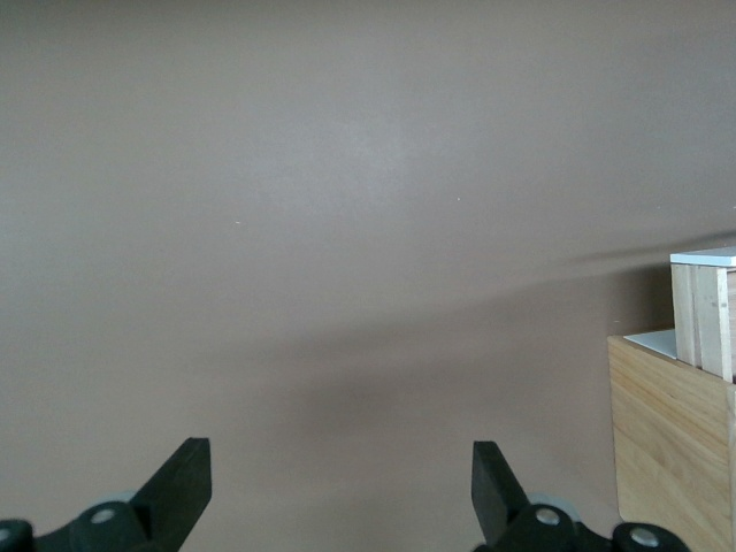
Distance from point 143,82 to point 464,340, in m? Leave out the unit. 0.511
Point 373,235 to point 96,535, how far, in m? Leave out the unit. 0.483
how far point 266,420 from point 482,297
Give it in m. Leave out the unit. 0.328
